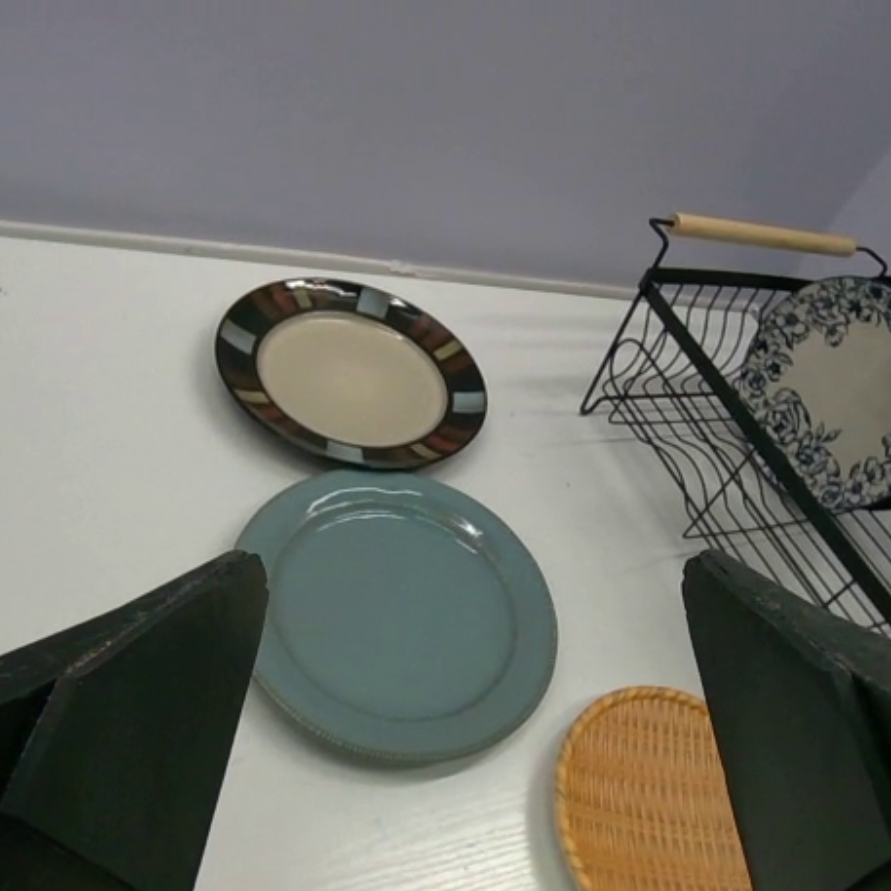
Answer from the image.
[request] In which direction and by how much should the end effector translate sideways to align with the teal plate located at (x=410, y=619), in meters?
[reply] left by 0.056
[request] Sideways move to line up with the wicker plate located at (x=644, y=817), please. Give it in meters.
[reply] right by 0.092
[request] remaining TCP advance to the wicker plate located at (x=644, y=817), in meters? Digits only.
[reply] 0.050
[request] Along the gripper's pointing direction, would the teal plate located at (x=410, y=619) lie beyond a 0.23 metres advance?
[reply] no
